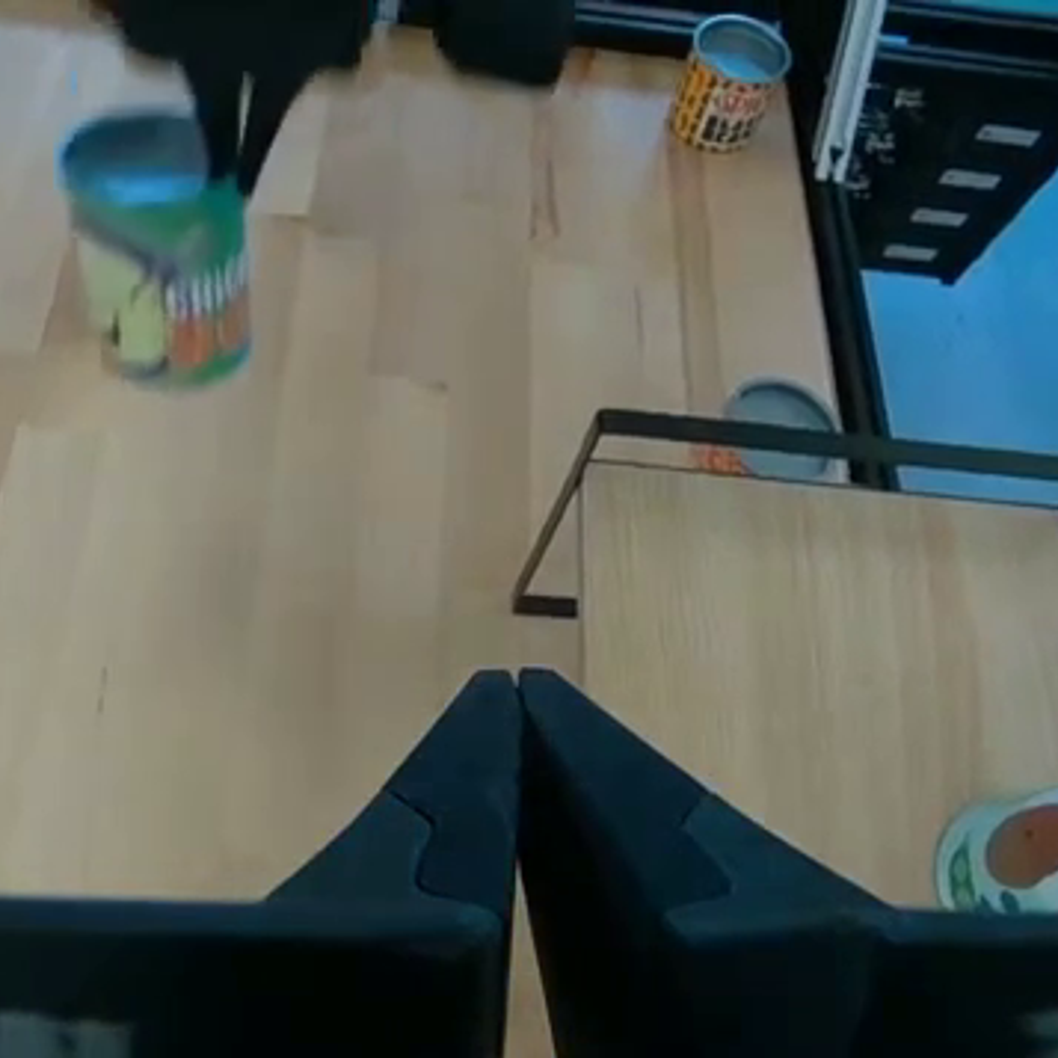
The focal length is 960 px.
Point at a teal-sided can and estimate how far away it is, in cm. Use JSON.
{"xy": [155, 217], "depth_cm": 32.7}
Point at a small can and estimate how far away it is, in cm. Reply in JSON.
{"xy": [736, 60], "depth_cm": 62.6}
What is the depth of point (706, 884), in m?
0.060
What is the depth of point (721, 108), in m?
0.634
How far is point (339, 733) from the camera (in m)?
0.466
